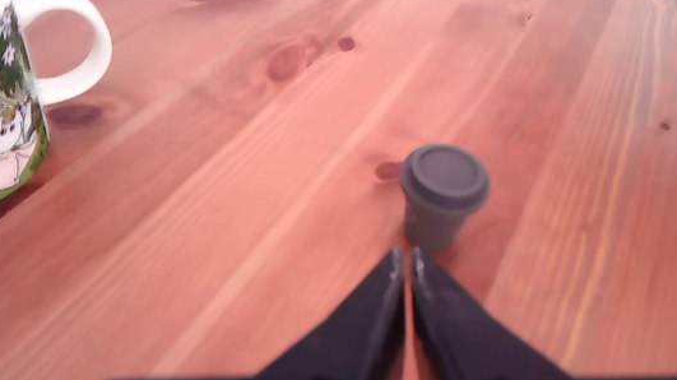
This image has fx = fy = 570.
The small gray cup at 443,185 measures four centimetres across.
